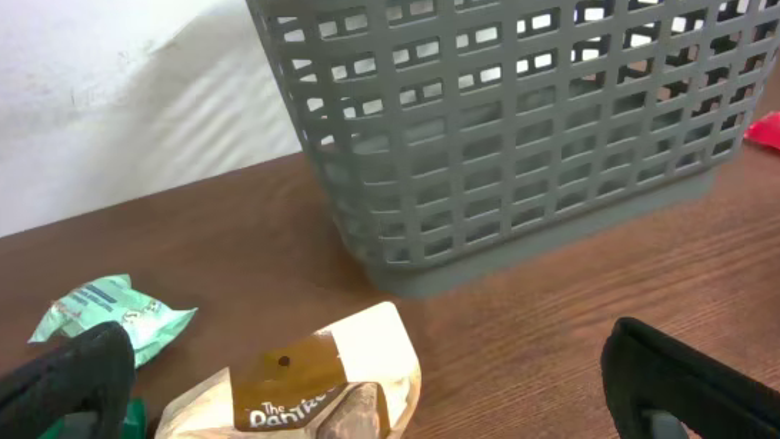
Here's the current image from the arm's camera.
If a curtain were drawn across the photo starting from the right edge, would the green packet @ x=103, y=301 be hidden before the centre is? no
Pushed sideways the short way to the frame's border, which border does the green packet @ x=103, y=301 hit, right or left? left
